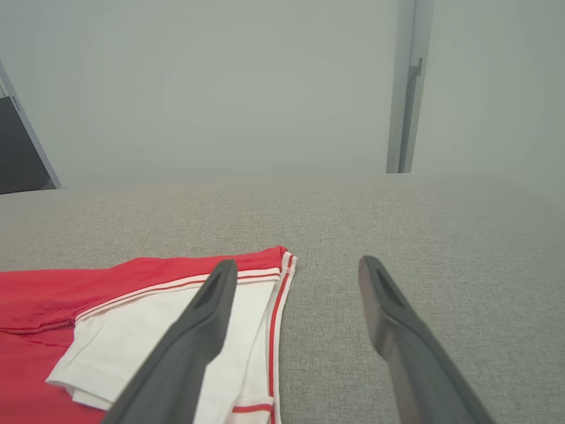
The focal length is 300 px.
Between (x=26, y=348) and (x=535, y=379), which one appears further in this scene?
(x=26, y=348)

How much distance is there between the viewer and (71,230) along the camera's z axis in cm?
38.8

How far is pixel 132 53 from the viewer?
0.744m

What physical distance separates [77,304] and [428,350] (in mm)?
276

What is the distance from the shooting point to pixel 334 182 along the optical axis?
46.6 cm

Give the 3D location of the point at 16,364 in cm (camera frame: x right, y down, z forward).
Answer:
(-19.7, 11.2, 21.5)

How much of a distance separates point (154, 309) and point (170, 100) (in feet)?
2.242

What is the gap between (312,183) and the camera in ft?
1.514

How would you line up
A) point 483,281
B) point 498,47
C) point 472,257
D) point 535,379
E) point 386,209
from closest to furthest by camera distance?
point 535,379 < point 483,281 < point 472,257 < point 386,209 < point 498,47

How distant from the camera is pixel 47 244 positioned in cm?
36.6

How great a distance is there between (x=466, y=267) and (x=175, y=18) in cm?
75.1

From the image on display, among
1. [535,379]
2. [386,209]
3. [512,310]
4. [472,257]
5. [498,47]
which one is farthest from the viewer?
[498,47]

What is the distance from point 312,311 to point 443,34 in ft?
2.228

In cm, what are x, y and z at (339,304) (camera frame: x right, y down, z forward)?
(4.6, 7.6, 24.1)

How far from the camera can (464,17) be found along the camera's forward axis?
2.041 ft

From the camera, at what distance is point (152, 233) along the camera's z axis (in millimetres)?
361

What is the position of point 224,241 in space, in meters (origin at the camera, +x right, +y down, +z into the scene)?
(-0.063, 0.033, 0.329)

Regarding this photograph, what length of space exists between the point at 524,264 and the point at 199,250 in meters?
0.319

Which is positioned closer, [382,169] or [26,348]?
[26,348]

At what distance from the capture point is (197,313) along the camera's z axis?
0.258ft

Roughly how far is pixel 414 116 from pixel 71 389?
0.778 metres

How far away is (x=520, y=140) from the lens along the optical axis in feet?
2.344

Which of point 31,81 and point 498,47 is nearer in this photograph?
point 498,47
